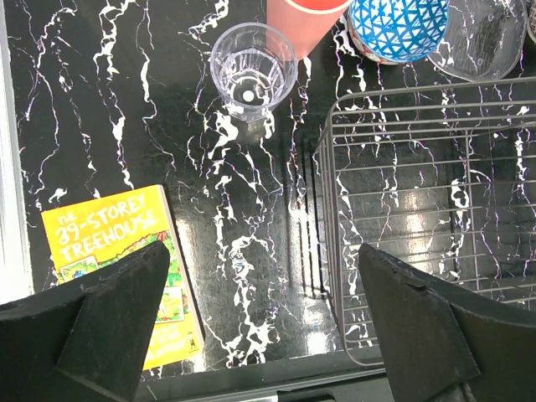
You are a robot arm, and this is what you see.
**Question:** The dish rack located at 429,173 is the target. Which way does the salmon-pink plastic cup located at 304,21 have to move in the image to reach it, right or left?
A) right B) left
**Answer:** A)

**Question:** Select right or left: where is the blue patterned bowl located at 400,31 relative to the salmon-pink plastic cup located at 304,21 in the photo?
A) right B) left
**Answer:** A)

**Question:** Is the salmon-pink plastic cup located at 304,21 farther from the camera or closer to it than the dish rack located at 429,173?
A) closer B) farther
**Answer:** A)

